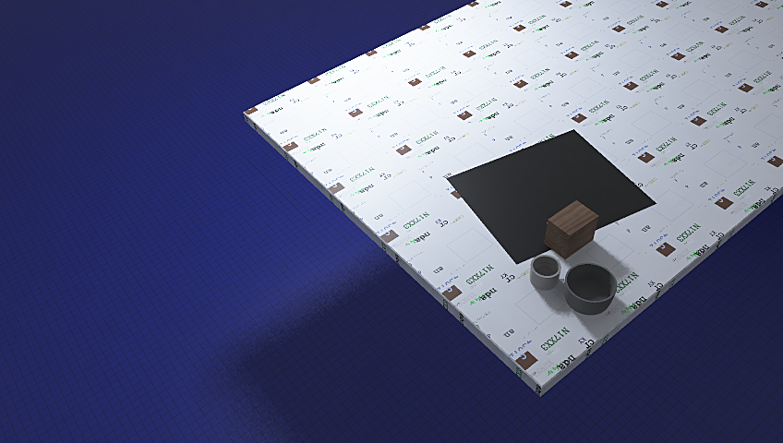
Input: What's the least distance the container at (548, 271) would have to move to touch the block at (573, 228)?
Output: ~0.035 m
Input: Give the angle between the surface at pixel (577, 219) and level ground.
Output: ~0°
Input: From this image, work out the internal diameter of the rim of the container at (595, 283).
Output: ~0.075 m
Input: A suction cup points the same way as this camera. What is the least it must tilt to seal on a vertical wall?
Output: ~46°
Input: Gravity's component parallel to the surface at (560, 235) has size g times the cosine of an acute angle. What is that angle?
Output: ~1°
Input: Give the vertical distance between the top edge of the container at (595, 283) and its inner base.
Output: ~0.034 m
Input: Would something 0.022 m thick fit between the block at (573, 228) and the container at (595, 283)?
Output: Yes
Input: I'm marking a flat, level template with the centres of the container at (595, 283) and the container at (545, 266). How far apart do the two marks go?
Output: ~0.076 m
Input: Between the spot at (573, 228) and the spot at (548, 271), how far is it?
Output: ~0.084 m
